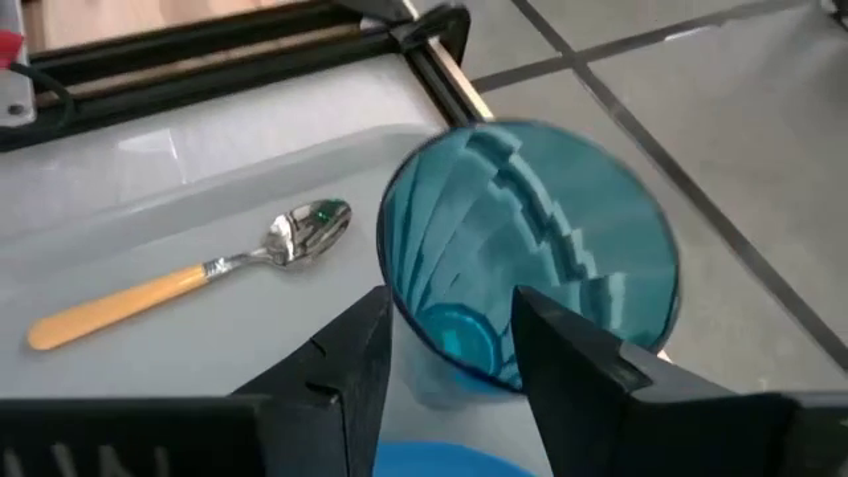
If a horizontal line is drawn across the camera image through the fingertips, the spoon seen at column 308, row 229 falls above it.
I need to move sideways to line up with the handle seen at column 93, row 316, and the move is 20 cm to the left.
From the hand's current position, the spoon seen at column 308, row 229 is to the left.
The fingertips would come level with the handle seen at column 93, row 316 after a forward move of 12 cm.
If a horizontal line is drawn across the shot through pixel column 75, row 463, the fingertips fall above it.
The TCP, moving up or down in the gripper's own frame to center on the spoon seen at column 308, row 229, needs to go 4 cm down.
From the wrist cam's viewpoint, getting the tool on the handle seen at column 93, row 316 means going down.
